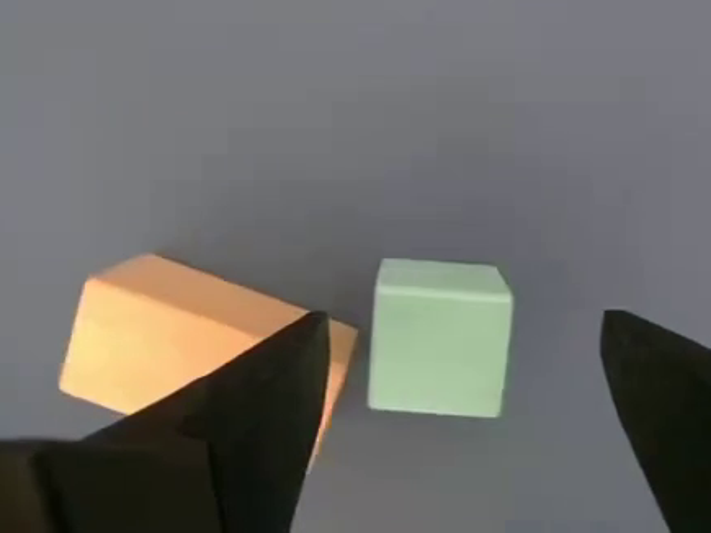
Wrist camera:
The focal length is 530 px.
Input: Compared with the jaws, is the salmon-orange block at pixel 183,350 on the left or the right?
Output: Left, judging by the image.
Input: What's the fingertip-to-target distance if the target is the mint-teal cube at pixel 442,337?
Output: Close to 0.5 cm.
